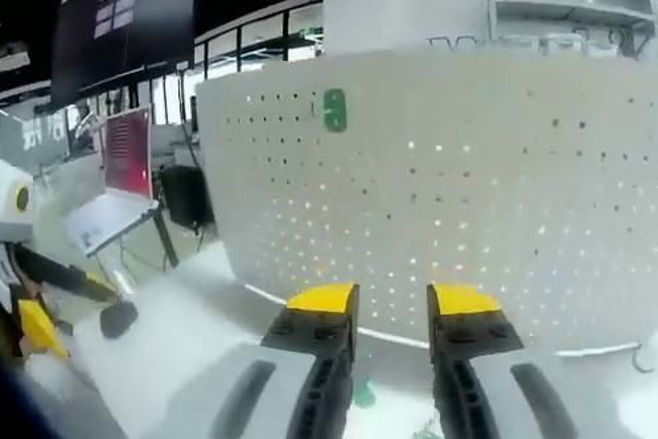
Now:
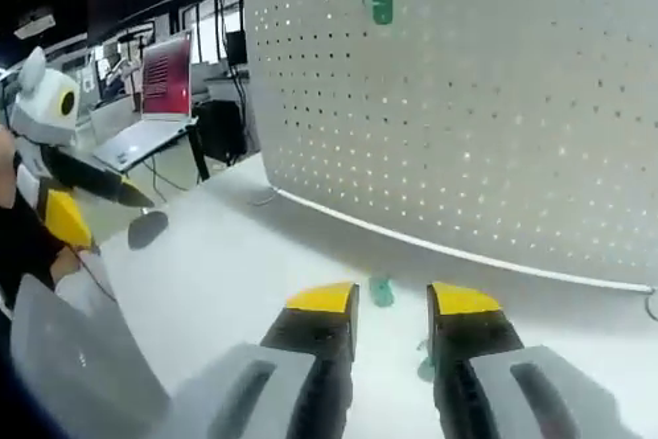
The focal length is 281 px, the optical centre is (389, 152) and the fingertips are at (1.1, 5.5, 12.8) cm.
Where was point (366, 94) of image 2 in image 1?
[325, 192]
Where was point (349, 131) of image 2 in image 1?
[310, 226]
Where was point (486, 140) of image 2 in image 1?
[458, 225]
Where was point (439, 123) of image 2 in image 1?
[405, 213]
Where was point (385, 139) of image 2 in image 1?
[347, 232]
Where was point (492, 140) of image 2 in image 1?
[463, 225]
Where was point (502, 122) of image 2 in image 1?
[473, 206]
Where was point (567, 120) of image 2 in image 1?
[543, 196]
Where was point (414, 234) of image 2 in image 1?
[386, 329]
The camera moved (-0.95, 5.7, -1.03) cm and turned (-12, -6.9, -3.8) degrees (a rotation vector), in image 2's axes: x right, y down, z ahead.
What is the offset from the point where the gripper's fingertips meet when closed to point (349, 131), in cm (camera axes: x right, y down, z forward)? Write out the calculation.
In image 1: (310, 226)
Lens distortion: too large to triangulate
Depth ≈ 37.0 cm
Right of the camera = (x - centre x) * depth / focal length = (349 - 389) * 37.0 / 281 = -5.3 cm
Down from the camera = (y - centre y) * depth / focal length = (131 - 152) * 37.0 / 281 = -2.8 cm
Offset = (right, down, depth) - fingertips = (-5.3, -2.8, 37.0) - (1.1, 5.5, 12.8) = (-6.4, -8.3, 24.2) cm
If I closed now, would that point be between the fingertips? no
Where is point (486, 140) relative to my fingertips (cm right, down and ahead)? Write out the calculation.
In image 1: (458, 225)
Lens distortion: too large to triangulate
Depth ≈ 28.7 cm
Right of the camera ≈ 10.4 cm
Down from the camera ≈ -1.3 cm
Offset = (right, down, depth) - fingertips = (10.4, -1.3, 28.7) - (1.1, 5.5, 12.8) = (9.3, -6.8, 15.9) cm
If I closed now, would that point be between the fingertips? no
